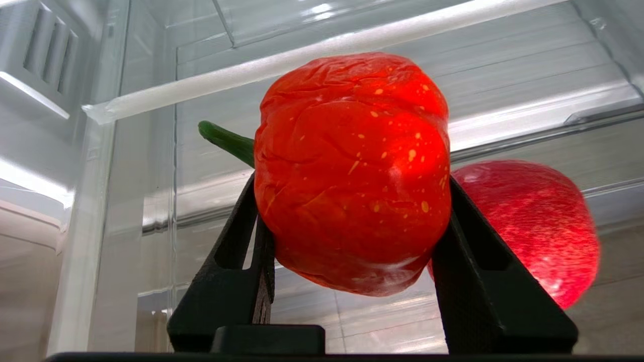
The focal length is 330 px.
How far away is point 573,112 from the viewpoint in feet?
0.96

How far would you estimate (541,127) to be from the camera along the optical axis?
0.969 feet

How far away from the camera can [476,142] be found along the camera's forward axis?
29.2 cm

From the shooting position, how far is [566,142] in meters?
0.29

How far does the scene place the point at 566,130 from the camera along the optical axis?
292 millimetres

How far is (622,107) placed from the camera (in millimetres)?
286

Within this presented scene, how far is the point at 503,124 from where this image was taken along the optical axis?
0.966 feet

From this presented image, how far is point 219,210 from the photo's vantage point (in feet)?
0.99

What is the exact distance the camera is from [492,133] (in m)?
0.29
